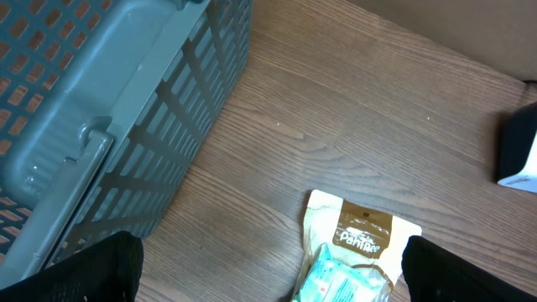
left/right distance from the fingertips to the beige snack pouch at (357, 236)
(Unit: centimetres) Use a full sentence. With respect to the gripper tips, the lateral displacement of the beige snack pouch at (357, 236) is 11cm right.
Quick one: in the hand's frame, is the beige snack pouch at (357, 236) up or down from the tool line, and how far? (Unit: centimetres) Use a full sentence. The TCP, moving up or down in the end effector's frame to center on the beige snack pouch at (357, 236), needs to go 18cm down.
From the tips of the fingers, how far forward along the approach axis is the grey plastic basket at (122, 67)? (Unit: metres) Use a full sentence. Measured along the approach axis, the fingertips are short of the grey plastic basket at (122, 67) by 0.37m.
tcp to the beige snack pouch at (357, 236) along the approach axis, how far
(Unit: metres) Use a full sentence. The fingertips would come level with the beige snack pouch at (357, 236) after a forward move of 0.20m.
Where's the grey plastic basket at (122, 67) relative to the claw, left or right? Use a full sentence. Compared with the jaws, the grey plastic basket at (122, 67) is off to the left.
